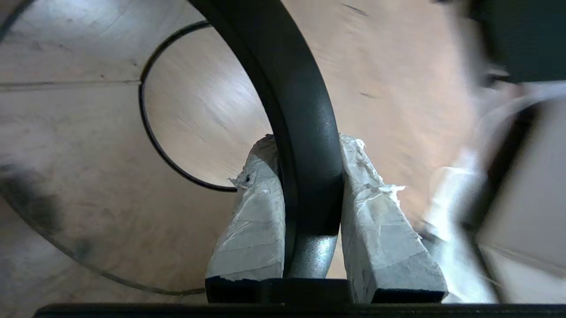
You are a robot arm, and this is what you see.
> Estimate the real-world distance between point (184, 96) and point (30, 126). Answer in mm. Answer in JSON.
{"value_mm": 250}
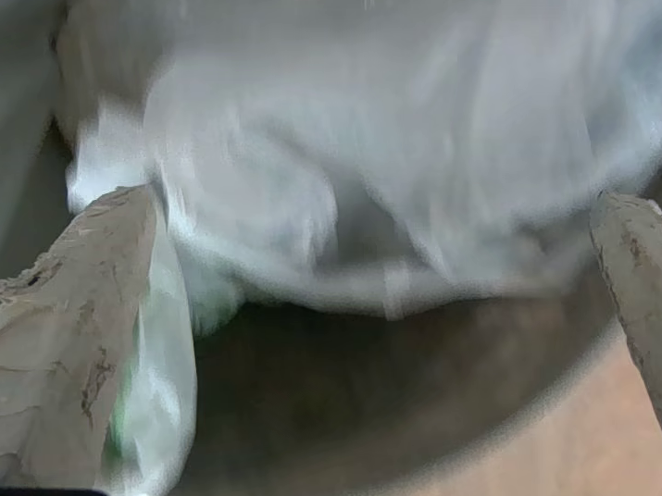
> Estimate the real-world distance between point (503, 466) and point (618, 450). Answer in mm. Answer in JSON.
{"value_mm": 127}
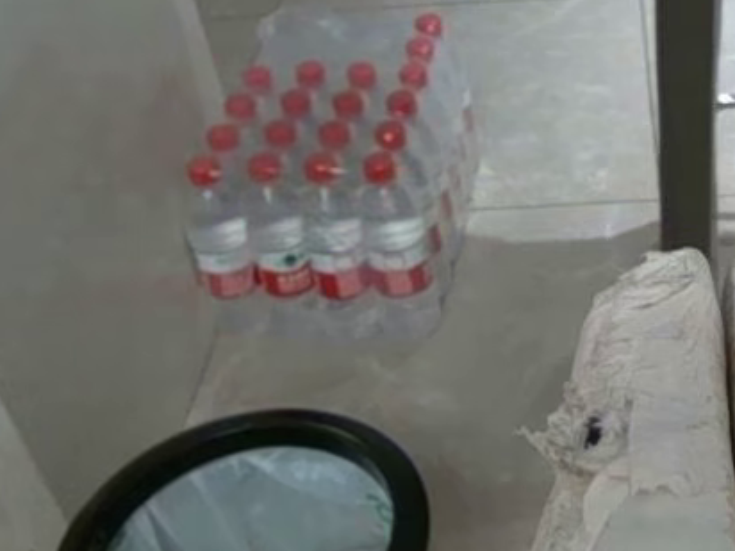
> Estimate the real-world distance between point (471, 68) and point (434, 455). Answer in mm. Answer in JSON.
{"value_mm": 786}
